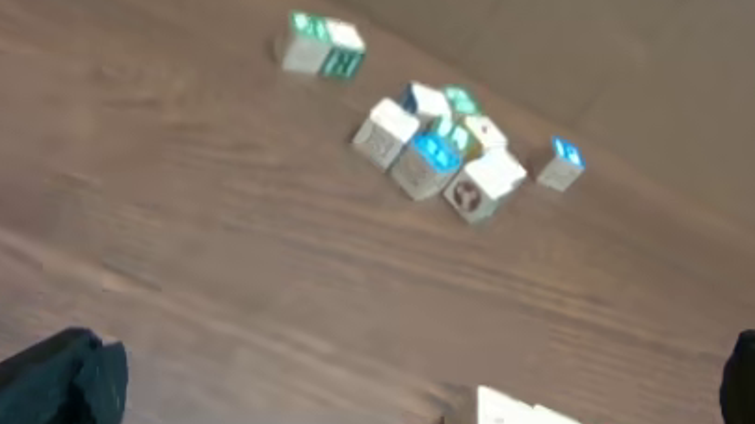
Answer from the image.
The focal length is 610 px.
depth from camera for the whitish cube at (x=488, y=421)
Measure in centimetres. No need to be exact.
26 cm, roughly.
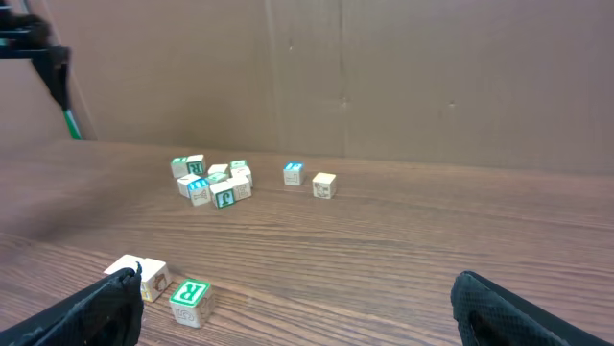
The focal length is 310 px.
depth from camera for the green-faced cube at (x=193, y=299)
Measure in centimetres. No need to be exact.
29 cm, roughly.
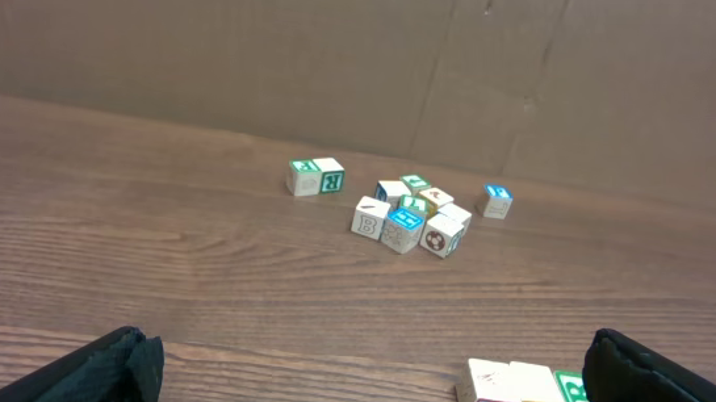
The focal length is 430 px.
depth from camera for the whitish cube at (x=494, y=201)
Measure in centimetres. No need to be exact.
52 cm, roughly.
